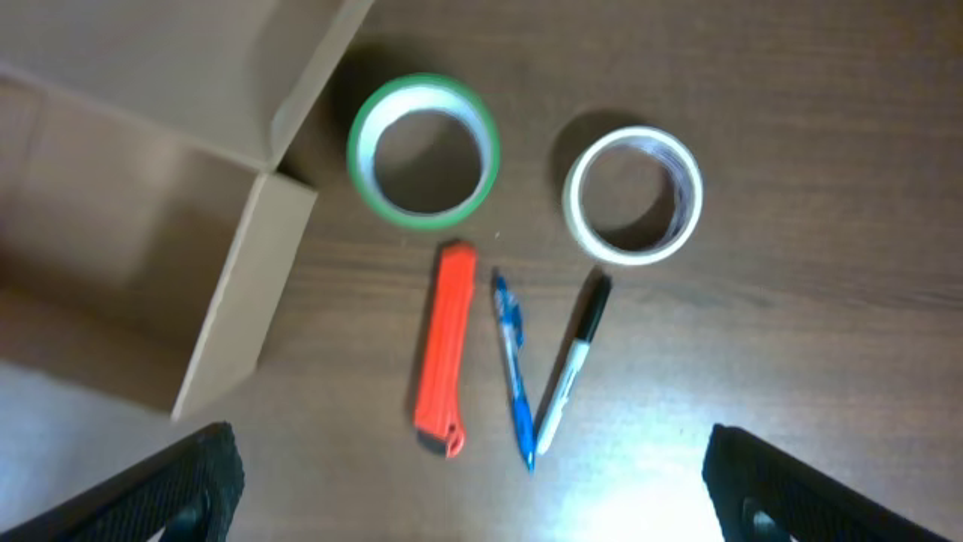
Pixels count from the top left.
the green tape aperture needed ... 0.090 m
